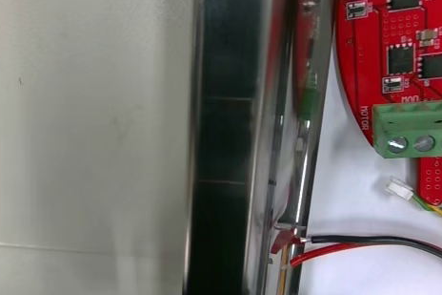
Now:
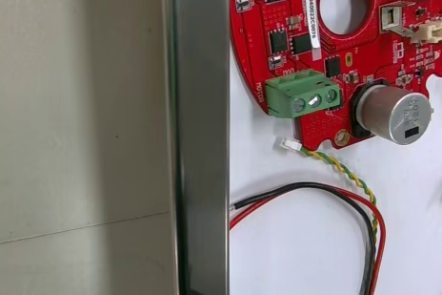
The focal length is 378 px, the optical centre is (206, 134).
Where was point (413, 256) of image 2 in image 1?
out of view
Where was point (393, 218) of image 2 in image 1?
out of view
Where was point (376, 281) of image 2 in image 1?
out of view
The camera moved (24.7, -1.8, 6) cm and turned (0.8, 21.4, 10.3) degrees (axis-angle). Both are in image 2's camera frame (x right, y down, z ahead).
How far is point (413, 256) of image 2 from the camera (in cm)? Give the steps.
Same point in image 1: out of view, so can't triangulate
Depth by eye: about 20.8 cm
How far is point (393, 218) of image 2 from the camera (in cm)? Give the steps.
Same point in image 1: out of view, so can't triangulate
Depth by eye: about 19.3 cm
